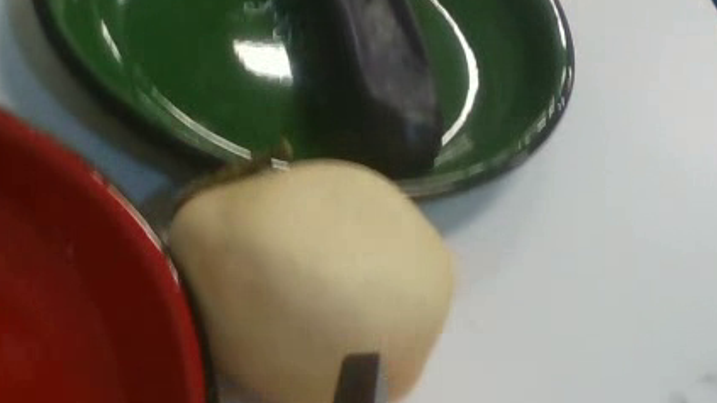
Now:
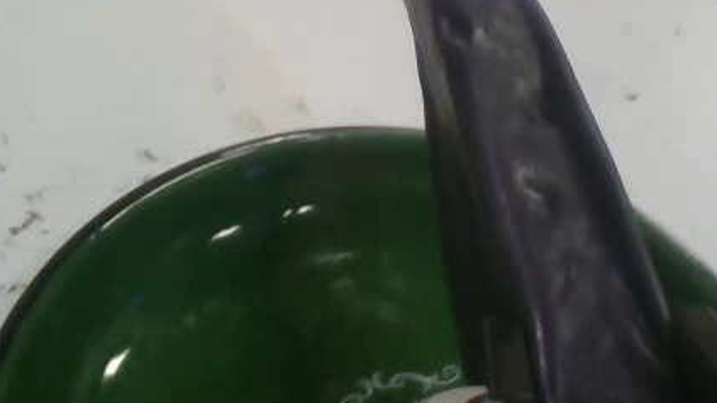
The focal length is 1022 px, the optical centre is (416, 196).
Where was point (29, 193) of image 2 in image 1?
out of view
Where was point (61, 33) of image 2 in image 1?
out of view
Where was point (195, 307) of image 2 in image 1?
out of view
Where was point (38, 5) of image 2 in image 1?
out of view
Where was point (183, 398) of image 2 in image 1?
out of view
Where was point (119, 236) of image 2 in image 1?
out of view
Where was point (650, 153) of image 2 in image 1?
out of view
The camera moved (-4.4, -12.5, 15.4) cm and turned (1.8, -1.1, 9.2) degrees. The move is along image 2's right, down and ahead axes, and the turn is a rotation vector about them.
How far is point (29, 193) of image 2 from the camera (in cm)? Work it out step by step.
Same point in image 1: out of view, so can't triangulate
Depth by eye ≈ 34.0 cm
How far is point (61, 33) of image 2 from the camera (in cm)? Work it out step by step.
Same point in image 1: out of view, so can't triangulate
Depth by eye ≈ 39.9 cm
